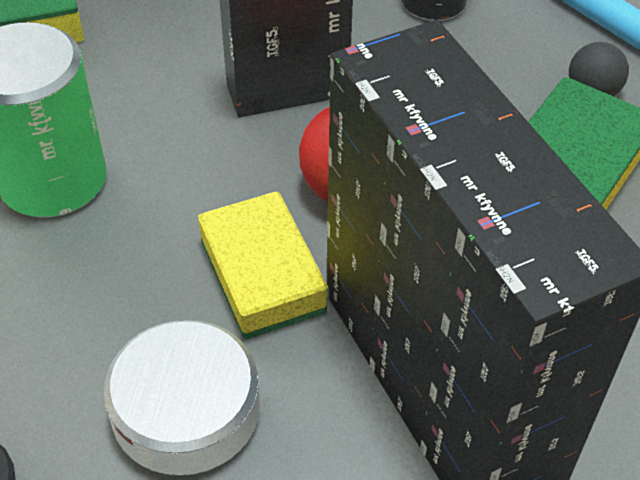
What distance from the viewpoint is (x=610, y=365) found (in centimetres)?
45.8

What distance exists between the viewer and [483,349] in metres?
0.445

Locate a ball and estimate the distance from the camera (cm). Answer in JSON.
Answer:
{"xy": [600, 67], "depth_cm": 72.5}

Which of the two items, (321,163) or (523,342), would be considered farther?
(321,163)

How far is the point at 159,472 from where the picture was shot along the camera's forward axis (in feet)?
1.837

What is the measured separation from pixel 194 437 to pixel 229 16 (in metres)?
0.286

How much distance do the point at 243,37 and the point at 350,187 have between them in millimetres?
203

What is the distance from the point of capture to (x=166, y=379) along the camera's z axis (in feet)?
1.845

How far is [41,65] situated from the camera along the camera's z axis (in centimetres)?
61.4

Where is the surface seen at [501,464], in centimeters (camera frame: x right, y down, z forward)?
(8.6, 10.7, 48.6)

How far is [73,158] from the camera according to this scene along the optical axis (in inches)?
25.57

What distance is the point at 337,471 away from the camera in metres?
0.566

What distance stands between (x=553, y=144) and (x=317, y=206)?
16.5 cm

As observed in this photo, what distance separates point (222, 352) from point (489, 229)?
20.9 cm

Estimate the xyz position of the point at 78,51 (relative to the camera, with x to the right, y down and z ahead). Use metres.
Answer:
(-0.148, -0.116, 0.627)

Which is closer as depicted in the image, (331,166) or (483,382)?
(483,382)

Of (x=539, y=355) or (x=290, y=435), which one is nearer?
(x=539, y=355)

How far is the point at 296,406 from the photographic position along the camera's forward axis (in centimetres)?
59.2
